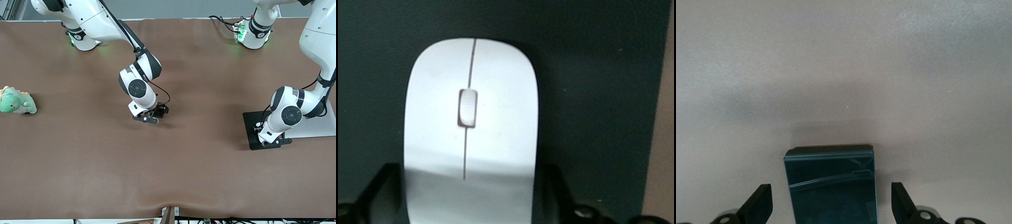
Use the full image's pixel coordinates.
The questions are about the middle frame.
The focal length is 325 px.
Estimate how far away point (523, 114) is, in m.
0.136
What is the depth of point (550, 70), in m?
0.144
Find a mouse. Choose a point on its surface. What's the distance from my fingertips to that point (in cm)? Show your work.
Where the fingertips would meet: at (470, 188), depth: about 16.4 cm
Mouse: at (471, 142), depth: about 13.9 cm
Ahead = object depth - fingertip depth = 13.9 - 16.4 = -2.5 cm
Right of the fingertips: about 0.2 cm
Down from the fingertips: about -2.9 cm
Total distance = sqrt(ahead^2 + right^2 + down^2) = sqrt((-2.5)^2 + 0.2^2 + (-2.9)^2) = 3.8 cm
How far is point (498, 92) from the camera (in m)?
0.135
